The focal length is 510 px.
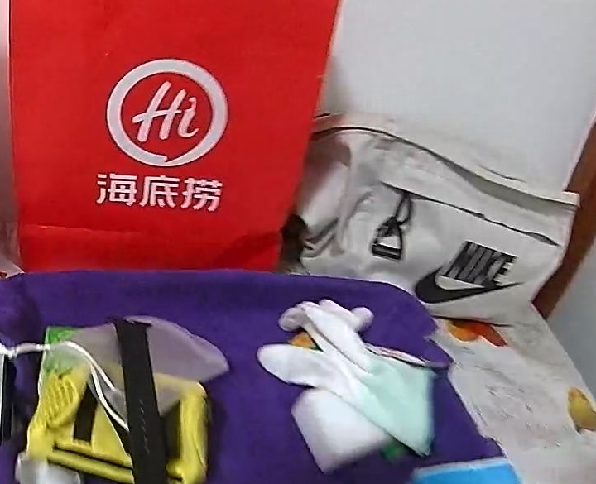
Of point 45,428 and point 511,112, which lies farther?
point 511,112

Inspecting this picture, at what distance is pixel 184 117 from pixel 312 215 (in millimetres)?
159

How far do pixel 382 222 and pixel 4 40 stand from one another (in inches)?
14.65

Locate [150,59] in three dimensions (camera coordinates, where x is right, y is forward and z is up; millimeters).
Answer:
(-92, 332, 133)

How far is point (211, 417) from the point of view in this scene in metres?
0.321

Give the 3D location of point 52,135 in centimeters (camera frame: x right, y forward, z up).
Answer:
(-17.0, 33.9, 8.7)

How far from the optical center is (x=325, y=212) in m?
0.474

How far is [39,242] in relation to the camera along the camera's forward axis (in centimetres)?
38.1

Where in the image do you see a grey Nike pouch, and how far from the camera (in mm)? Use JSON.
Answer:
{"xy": [443, 241], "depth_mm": 477}

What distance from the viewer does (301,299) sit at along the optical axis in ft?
1.444

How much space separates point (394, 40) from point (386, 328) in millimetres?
305

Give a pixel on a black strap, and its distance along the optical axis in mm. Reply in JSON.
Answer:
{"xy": [141, 414], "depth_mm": 264}

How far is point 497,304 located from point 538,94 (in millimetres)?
297

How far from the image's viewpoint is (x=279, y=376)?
1.185 feet

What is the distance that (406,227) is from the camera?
1.543ft

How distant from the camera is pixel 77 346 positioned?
26.8cm

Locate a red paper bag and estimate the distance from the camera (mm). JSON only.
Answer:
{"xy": [171, 125], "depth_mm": 362}

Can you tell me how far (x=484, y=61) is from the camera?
0.564 metres

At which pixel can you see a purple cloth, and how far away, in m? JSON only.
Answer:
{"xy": [252, 481], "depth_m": 0.289}

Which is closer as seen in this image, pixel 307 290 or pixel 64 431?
pixel 64 431

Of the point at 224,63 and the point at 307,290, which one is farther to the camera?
the point at 307,290

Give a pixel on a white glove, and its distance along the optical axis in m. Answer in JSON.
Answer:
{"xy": [352, 390], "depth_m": 0.332}
